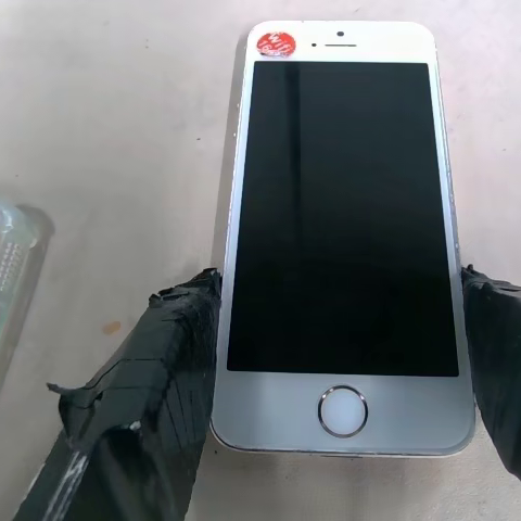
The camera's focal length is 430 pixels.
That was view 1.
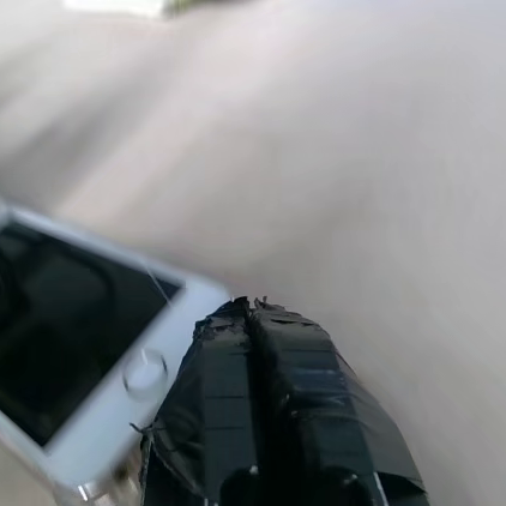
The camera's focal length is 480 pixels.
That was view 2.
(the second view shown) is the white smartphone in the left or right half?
left
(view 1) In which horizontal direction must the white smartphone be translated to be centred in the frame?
left
